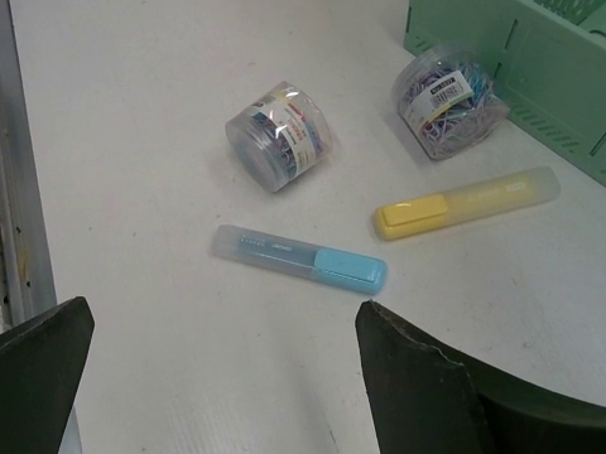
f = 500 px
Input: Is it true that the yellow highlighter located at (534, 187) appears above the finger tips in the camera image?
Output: yes
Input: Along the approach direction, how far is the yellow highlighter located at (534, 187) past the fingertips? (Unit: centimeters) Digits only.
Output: 15.7
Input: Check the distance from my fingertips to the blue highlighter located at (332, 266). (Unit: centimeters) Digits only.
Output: 18.2
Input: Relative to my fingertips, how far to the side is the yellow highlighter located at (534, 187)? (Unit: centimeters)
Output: 19.4 to the right
